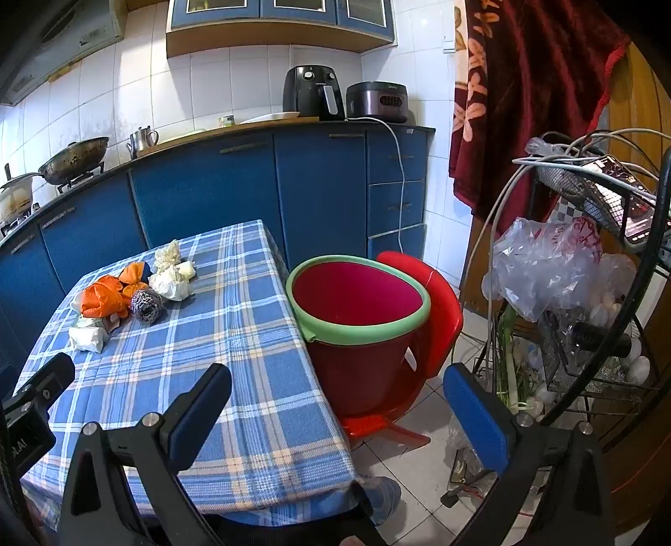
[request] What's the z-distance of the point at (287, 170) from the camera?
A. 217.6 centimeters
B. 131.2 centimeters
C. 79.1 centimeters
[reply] C
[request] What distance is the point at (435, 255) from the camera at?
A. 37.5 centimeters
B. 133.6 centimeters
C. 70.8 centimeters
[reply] B
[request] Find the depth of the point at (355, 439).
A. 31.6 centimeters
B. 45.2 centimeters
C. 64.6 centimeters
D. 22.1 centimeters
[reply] B
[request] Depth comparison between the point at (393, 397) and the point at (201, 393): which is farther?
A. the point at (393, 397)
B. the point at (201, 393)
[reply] A
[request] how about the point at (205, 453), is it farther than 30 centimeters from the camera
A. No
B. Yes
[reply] A
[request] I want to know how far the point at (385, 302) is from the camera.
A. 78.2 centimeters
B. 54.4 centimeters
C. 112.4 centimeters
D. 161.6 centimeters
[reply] B
